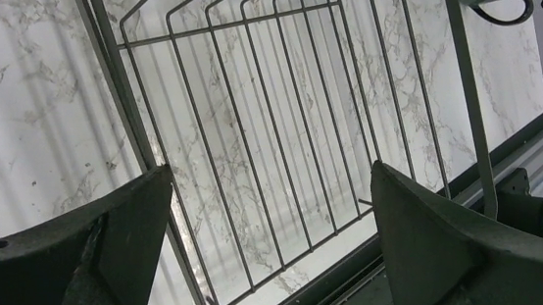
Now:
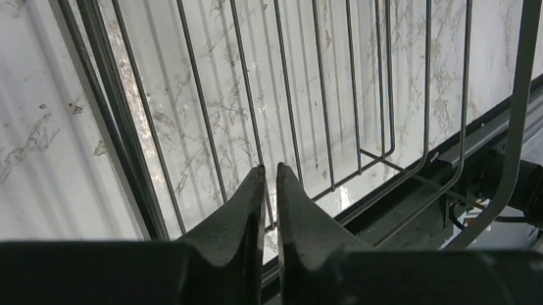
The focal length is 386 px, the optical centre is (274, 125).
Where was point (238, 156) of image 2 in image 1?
[245, 202]
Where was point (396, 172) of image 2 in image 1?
hidden
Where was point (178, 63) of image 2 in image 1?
[188, 127]
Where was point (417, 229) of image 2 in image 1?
hidden
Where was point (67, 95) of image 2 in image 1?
[106, 155]
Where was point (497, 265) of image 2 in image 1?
on the gripper
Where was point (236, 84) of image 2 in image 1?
[236, 142]
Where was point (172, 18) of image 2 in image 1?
[181, 94]
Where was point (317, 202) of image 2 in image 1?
[324, 245]
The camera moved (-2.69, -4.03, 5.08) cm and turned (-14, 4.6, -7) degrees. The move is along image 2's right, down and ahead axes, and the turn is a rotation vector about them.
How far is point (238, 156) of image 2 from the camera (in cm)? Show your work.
In image 1: (245, 202)
Lens distortion: small
Without the rotation = (245, 202) rotated by (14, -4.6, 7) degrees = (211, 101)
Parallax in y = 101 - 156 = -55 px
Pixels from centre = 101 - 125 = -24 px
Depth = (focal length · move down - pixels from centre · move ahead) / parallax = (386 · (-4.03) - (-24) · 5.08) / (-55) = (-1555.58 - (-121.92)) / (-55) = -1433.66 / (-55) = 26.1 cm
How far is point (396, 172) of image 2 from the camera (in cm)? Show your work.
In image 1: hidden, so can't triangulate
Depth by eye ≈ 39.4 cm
